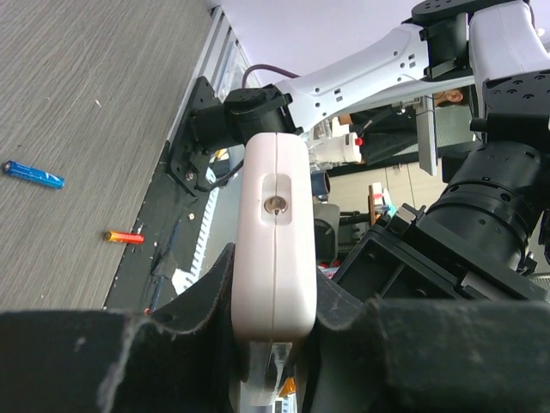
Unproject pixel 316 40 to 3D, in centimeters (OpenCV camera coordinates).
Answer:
(8.5, -34.8, 69.8)

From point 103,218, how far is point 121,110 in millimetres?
125

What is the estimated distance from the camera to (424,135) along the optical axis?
1.008m

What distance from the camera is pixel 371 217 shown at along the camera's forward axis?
311.6 cm

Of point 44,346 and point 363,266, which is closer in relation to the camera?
point 44,346

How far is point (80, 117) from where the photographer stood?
1.050 ft

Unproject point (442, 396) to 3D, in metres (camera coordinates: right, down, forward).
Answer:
(0.014, 0.016, 0.029)

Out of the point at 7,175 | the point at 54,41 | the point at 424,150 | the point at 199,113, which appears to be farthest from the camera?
the point at 424,150

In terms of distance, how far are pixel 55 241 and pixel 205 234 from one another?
0.738 ft

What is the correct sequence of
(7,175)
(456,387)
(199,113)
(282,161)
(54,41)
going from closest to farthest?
(456,387) → (282,161) → (7,175) → (54,41) → (199,113)

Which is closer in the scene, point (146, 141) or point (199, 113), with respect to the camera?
point (146, 141)

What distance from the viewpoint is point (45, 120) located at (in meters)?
0.286

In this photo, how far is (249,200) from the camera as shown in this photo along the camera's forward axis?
0.258 feet

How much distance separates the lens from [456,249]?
0.539 ft

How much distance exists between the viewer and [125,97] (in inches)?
15.01

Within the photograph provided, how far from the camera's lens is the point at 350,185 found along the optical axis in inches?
158.44

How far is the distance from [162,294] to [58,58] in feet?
0.853

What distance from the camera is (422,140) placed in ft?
3.346

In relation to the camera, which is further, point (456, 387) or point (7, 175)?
point (7, 175)

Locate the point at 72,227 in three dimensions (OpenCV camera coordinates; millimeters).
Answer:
(-180, 17, 296)

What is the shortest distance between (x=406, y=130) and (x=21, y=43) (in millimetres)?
1550

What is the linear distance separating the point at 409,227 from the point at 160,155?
0.339 metres

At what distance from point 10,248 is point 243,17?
0.597 m
